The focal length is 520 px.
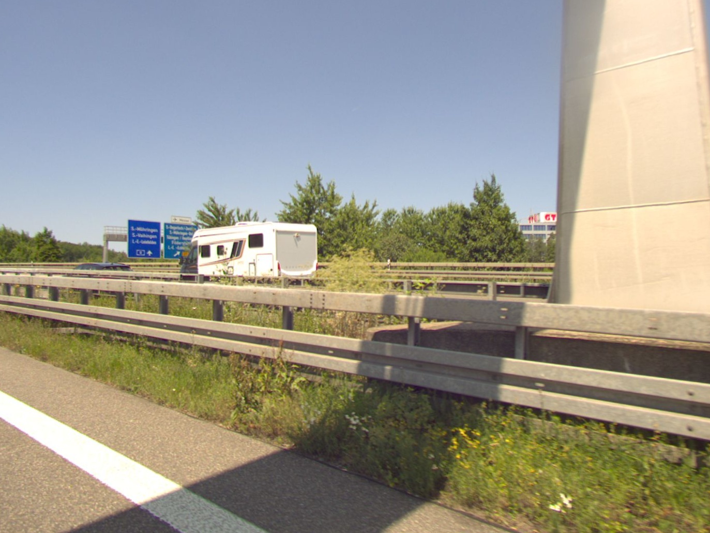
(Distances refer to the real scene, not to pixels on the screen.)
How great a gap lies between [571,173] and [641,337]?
5.01ft

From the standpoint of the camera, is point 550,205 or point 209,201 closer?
point 550,205

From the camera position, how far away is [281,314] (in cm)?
904

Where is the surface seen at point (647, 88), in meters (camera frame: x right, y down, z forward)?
(2.31, -1.36, 4.06)

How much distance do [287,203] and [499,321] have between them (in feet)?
109

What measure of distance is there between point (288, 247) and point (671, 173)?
15.5 m

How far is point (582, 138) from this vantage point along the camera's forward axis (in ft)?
14.3

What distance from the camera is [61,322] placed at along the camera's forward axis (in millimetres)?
9568

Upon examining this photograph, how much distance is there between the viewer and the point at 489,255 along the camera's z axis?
27120 millimetres

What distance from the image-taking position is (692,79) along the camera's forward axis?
386cm

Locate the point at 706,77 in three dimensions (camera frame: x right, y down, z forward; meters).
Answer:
(2.65, -1.38, 3.88)

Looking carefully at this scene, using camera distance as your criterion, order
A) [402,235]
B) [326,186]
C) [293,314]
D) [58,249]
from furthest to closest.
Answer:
[58,249]
[326,186]
[402,235]
[293,314]

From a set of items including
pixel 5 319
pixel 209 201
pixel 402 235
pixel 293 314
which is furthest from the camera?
pixel 209 201

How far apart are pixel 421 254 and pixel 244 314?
2300cm

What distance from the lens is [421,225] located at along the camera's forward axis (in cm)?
5012

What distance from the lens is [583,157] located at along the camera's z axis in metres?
4.36

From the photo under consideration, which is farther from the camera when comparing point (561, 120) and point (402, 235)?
point (402, 235)

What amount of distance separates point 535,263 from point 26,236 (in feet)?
247

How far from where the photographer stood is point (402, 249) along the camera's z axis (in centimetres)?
3262

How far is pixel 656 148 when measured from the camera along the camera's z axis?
401 cm

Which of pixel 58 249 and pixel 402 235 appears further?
pixel 58 249

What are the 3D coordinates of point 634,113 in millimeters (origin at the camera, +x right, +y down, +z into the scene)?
(2226, -1187, 4103)

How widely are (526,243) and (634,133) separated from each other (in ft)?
80.8
